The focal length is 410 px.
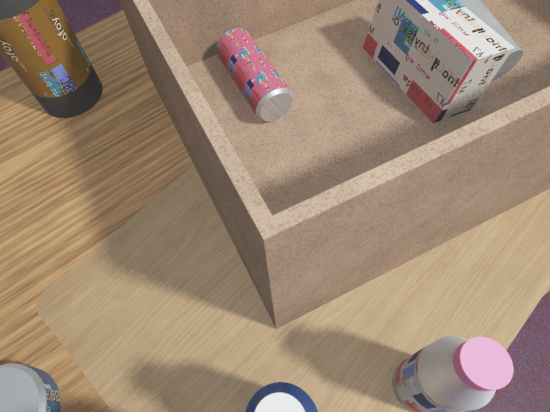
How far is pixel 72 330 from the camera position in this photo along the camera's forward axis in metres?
0.414

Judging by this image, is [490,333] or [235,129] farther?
[235,129]

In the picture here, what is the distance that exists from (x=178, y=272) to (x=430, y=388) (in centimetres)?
26.7

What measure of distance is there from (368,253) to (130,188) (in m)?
0.305

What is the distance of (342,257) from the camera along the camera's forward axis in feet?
1.022

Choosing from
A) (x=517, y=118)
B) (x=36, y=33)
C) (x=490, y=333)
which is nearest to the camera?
(x=517, y=118)

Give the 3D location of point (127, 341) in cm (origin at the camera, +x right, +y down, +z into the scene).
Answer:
(-14.9, 13.7, 40.8)

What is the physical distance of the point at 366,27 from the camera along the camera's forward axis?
61.2 centimetres

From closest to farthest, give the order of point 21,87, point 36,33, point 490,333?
point 490,333
point 36,33
point 21,87

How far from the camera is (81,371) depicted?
0.395 m

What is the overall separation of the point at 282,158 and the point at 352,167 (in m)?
0.085

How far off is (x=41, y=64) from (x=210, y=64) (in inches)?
8.61

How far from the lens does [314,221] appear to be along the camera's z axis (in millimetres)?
229

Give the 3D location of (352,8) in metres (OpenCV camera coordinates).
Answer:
(0.119, -0.304, 0.634)

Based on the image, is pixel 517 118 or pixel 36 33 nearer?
pixel 517 118

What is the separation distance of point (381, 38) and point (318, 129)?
0.481 feet

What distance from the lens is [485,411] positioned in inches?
41.29

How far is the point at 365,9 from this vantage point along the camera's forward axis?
63.1cm

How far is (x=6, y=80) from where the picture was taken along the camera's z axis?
0.595 m

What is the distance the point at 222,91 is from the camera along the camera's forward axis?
562mm

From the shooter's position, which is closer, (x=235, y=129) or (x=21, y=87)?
(x=235, y=129)

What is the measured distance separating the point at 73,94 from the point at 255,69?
9.58 inches

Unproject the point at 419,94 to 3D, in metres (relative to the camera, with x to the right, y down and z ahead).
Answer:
(0.178, -0.137, 0.513)
